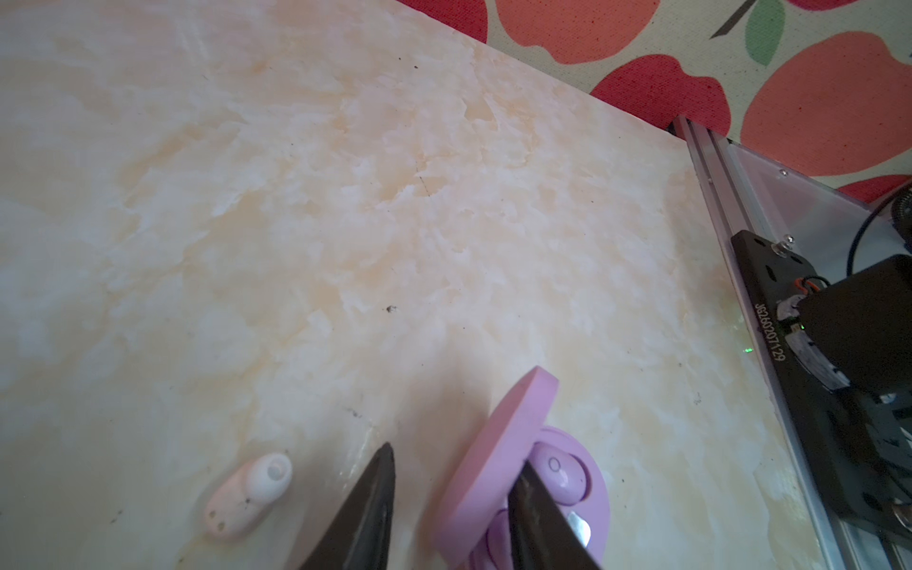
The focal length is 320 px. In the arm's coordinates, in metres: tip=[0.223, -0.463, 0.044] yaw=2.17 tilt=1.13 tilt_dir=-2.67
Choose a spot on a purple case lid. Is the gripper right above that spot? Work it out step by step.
Purple case lid: pixel (489, 470)
Spot straight below the gripper: (428, 475)
Error right in the picture ≈ 0.005 m
Error up in the picture ≈ -0.005 m
Picture right, in the arm's axes = (cos(yaw), sin(yaw)) = (cos(2.17), sin(2.17)) = (-0.564, 0.826)
Picture up, in the arm's axes = (-sin(yaw), cos(yaw)) = (-0.826, -0.564)
Move = error right × picture right + error up × picture up = 0.005 × (-0.564, 0.826) + (-0.005) × (-0.826, -0.564) = (0.001, 0.007) m
New position = tip + move = (0.223, -0.463) + (0.001, 0.007) = (0.224, -0.456) m
Length of the move = √(0.001² + 0.007²) = 0.007 m
Lined up (within 0.02 m)? 0.007 < 0.02, so yes
